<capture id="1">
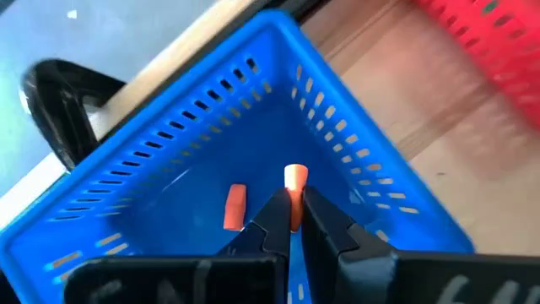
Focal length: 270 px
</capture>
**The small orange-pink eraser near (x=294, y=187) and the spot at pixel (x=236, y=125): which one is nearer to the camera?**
The small orange-pink eraser near (x=294, y=187)

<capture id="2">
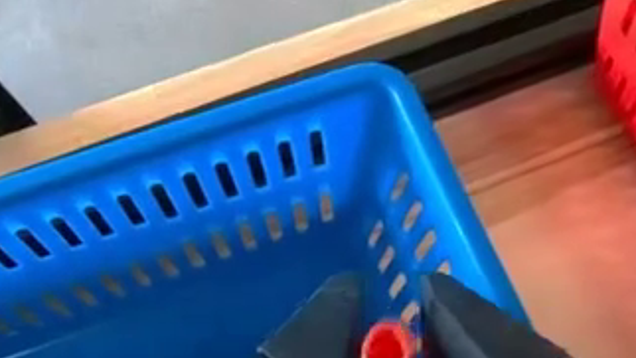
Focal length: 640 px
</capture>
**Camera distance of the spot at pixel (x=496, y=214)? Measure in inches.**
7.1 inches

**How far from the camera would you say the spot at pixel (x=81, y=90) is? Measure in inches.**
46.7 inches

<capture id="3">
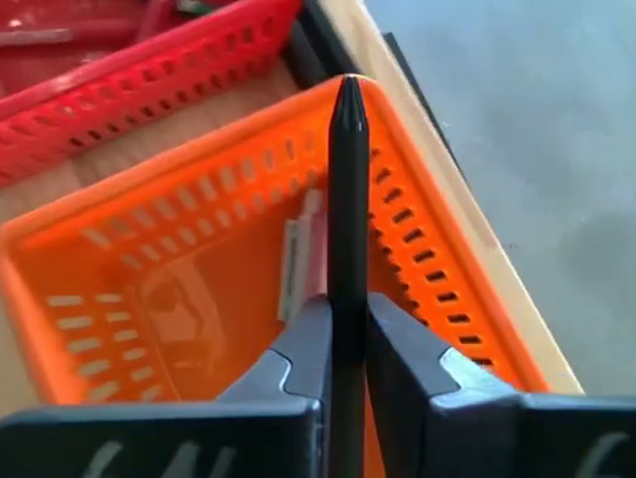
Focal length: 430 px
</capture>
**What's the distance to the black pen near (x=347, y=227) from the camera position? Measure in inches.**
3.9 inches

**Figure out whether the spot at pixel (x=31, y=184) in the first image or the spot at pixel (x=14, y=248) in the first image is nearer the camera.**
The spot at pixel (x=14, y=248) in the first image

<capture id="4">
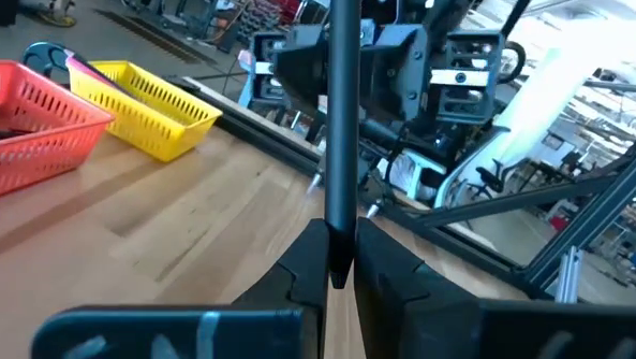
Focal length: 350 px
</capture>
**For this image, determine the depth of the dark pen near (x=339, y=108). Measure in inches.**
4.1 inches

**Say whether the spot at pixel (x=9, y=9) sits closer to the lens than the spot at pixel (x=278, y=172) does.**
No

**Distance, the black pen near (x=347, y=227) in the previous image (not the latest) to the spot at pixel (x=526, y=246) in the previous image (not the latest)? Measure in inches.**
40.8 inches

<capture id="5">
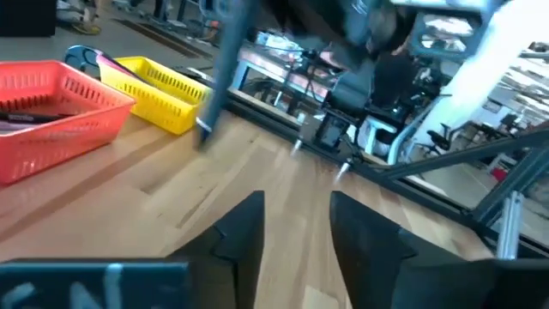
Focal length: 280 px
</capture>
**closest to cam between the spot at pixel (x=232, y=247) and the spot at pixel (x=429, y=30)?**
The spot at pixel (x=232, y=247)

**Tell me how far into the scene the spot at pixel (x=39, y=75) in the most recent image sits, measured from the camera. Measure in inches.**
12.4 inches

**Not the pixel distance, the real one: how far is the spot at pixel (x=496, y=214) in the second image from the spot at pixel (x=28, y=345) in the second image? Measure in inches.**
5.1 inches

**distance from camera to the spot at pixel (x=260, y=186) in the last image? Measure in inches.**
15.5 inches

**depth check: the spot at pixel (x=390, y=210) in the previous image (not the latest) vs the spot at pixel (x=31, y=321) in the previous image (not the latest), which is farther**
The spot at pixel (x=390, y=210) in the previous image (not the latest)

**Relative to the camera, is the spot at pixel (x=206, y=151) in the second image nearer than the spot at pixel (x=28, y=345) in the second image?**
Yes

